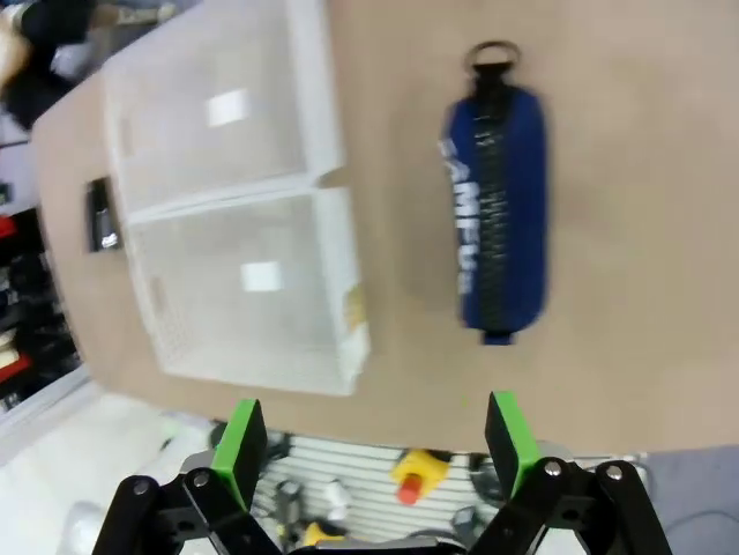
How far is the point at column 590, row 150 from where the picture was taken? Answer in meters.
0.326
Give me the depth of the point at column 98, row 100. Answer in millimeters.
521
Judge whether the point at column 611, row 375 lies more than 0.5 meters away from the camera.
no
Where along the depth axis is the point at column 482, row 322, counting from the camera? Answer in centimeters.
32.7
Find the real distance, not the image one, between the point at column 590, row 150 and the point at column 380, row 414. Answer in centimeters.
38.3
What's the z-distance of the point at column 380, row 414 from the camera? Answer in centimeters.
50.9
